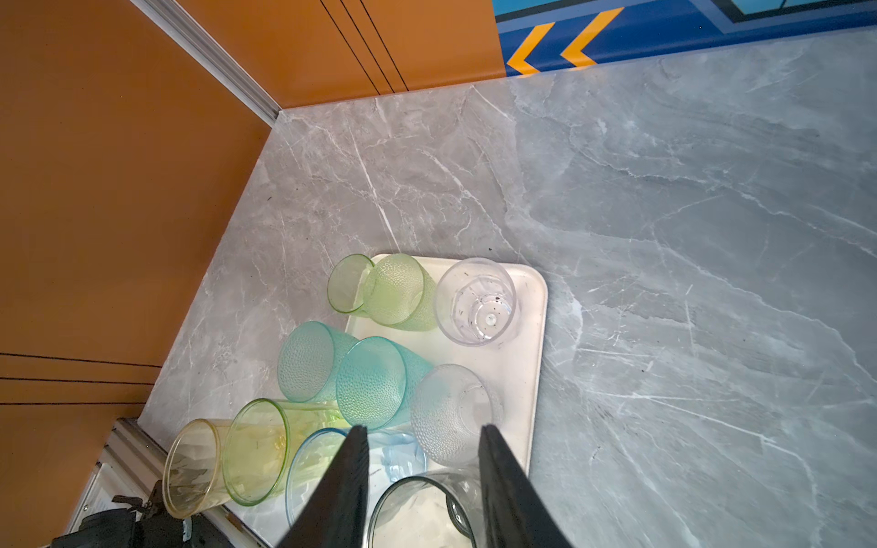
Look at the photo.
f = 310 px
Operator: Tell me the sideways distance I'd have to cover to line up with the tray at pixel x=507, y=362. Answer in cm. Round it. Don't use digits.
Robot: Right nine centimetres.
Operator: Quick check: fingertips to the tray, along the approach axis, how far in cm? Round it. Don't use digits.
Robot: Twenty-one centimetres.
